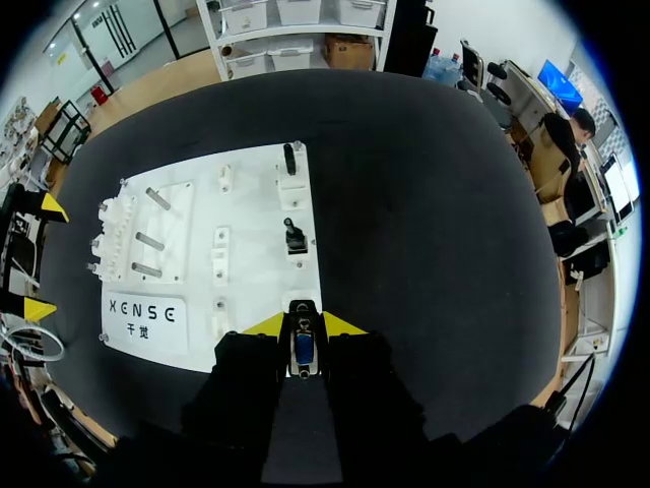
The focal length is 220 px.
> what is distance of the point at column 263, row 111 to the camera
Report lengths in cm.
I'd say 27.6 cm.
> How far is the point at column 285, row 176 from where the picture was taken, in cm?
20.6 cm or so.
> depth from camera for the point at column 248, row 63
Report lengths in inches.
Close to 40.0 in.
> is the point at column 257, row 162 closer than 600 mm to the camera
Yes
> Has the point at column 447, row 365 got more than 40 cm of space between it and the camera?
No
